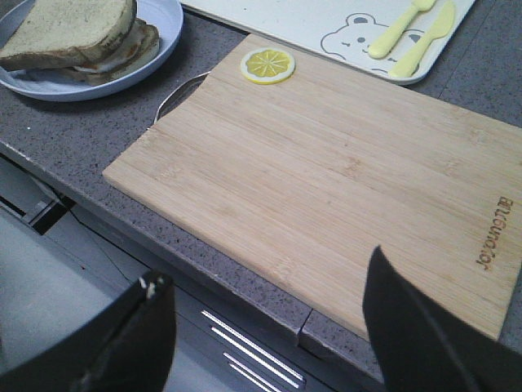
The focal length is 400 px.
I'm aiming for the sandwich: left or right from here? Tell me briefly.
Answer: Confirmed: left.
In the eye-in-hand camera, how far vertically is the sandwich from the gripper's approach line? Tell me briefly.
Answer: Estimate: 6.5 cm up.
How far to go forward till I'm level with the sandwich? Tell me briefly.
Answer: I'd say 32.1 cm.
